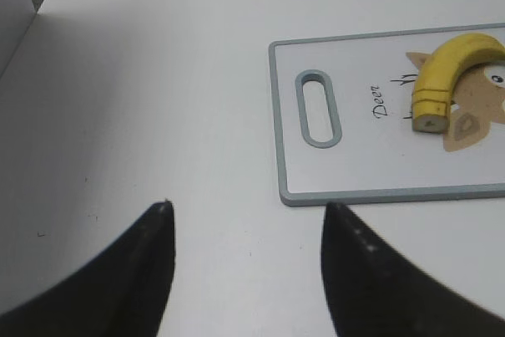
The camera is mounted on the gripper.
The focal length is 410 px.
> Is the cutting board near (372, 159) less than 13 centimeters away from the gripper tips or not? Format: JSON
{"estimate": false}
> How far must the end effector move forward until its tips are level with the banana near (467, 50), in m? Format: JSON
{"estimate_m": 0.33}
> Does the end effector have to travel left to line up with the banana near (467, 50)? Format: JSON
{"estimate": false}
